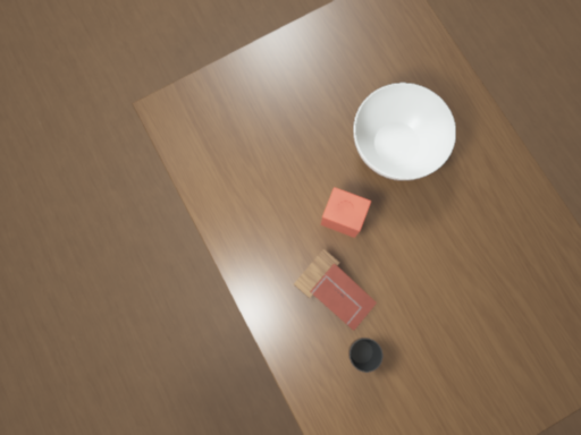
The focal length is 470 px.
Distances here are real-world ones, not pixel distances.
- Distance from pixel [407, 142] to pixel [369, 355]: 40.7 centimetres
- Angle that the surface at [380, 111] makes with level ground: 45°
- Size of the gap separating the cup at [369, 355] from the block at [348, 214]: 17.8 centimetres
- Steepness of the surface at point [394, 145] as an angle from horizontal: 0°
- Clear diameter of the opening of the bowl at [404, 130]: 17.7 centimetres
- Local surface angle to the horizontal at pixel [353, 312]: 21°
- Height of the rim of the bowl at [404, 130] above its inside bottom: 6.9 centimetres
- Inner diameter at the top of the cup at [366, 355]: 5.2 centimetres
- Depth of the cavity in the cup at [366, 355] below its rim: 6.2 centimetres
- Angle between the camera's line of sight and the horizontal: 79°
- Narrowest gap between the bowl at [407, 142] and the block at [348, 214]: 5.6 centimetres
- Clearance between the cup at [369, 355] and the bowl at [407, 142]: 28.0 centimetres
